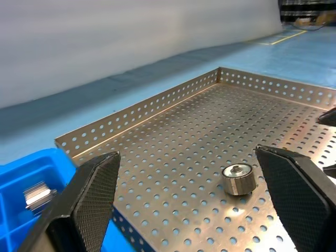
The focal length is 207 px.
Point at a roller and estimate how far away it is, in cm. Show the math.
Pixel: (238, 178)
Opposite edges: (222, 183), (254, 176)
Size in the image = √((254 − 222)² + (183 − 176)²) = 33 px
Actual size ≈ 3.5 cm
Depth = focal length × actual size ÷ size in the image = 207 × 3.5 ÷ 33 = 22.0 cm
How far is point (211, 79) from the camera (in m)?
0.494
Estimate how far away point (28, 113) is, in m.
0.424
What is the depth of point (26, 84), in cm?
45.7
